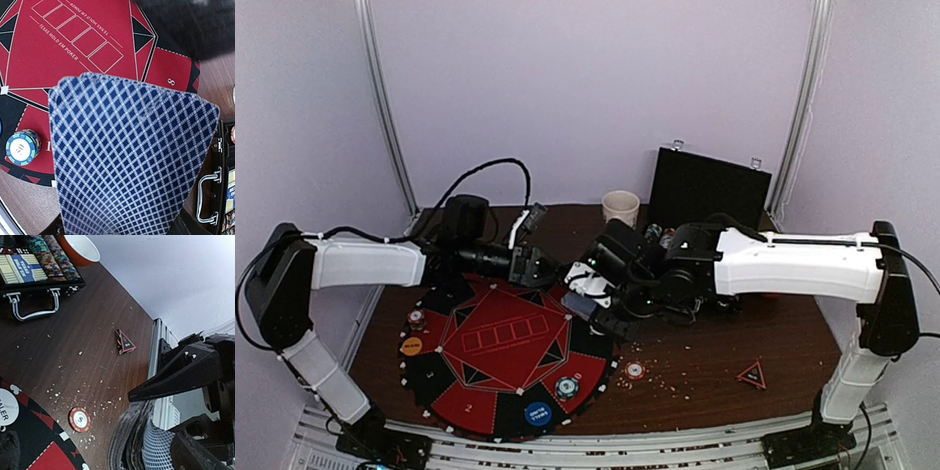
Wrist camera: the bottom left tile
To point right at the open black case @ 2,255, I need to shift 0.16 m left and 0.07 m up.
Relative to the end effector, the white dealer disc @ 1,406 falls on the left.
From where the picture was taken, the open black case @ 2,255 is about 0.34 m away.
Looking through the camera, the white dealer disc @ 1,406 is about 0.24 m away.
